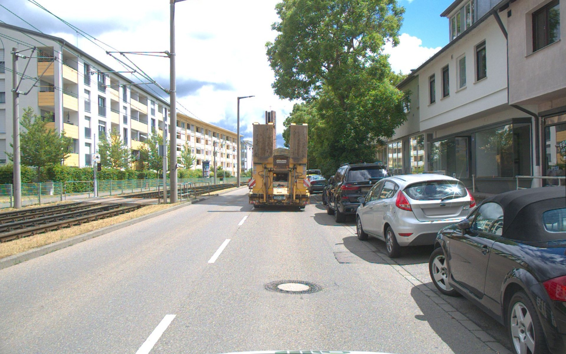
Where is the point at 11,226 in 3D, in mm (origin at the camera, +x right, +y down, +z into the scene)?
(-8621, 1548, 14871)

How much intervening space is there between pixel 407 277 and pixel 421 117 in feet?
65.2

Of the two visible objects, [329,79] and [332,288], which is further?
[329,79]

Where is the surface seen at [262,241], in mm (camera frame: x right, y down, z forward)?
(-575, 1473, 10940)

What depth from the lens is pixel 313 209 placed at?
20.4 m

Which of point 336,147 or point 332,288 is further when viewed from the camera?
point 336,147

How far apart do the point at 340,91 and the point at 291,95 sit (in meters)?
4.46

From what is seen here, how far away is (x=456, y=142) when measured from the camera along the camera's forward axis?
25248mm

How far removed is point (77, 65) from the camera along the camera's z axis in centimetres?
4939

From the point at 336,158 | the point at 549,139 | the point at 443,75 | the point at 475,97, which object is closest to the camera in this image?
the point at 549,139

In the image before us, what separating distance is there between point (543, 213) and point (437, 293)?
93.1 inches

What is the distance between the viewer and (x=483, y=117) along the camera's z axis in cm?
2022

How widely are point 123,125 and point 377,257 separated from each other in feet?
192

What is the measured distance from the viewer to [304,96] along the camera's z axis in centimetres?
3357

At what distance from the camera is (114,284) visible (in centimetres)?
665

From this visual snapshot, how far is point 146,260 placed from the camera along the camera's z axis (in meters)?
8.55

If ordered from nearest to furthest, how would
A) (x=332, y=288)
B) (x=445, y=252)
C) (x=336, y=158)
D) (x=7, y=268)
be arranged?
(x=445, y=252) → (x=332, y=288) → (x=7, y=268) → (x=336, y=158)

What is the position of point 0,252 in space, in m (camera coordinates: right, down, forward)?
(-5.64, 1.47, 9.35)

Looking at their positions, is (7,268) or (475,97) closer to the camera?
(7,268)

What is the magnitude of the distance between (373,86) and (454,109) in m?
9.46

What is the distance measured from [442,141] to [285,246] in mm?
17217

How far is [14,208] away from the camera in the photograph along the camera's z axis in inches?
898

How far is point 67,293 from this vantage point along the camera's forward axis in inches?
242
